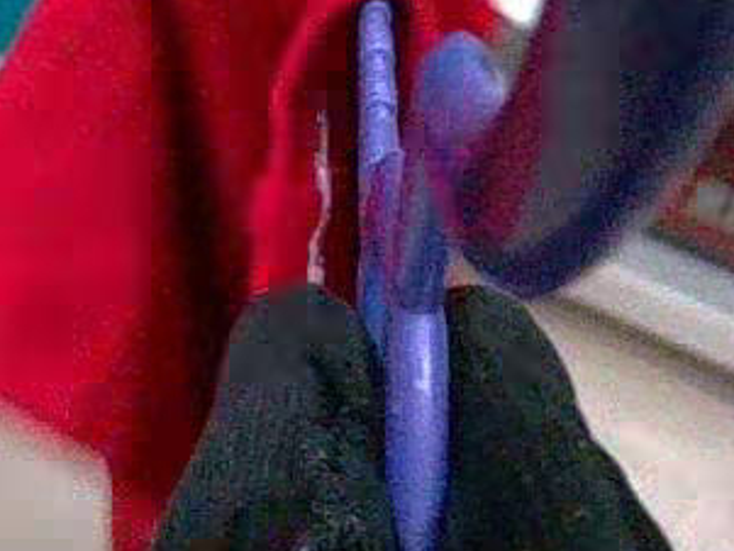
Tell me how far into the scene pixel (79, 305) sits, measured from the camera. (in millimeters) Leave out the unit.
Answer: 170
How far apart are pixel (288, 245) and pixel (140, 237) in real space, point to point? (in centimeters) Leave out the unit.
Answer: 5.5
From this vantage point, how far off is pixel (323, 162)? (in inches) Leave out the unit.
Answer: 4.8
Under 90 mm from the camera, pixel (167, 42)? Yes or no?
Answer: No.
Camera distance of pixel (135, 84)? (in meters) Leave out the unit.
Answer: 0.162
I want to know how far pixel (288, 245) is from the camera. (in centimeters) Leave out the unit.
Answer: 12.3
